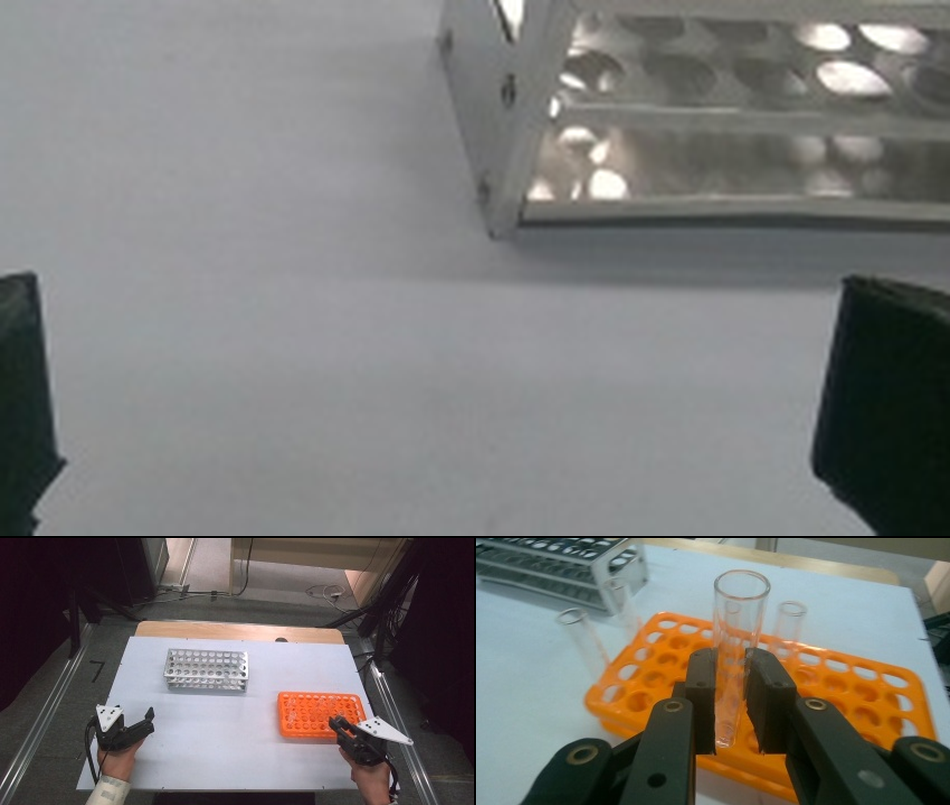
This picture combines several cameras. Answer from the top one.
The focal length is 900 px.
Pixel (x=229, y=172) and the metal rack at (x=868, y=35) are 16.3cm apart.
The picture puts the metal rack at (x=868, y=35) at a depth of 23.3cm.
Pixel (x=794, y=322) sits 24.1cm from the camera.
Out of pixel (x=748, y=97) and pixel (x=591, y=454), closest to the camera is pixel (x=591, y=454).
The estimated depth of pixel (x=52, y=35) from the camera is 27.7cm.
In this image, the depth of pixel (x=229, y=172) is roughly 24.3cm.
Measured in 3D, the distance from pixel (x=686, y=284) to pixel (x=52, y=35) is 20.9cm.
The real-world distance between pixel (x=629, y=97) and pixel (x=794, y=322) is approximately 7.2cm.
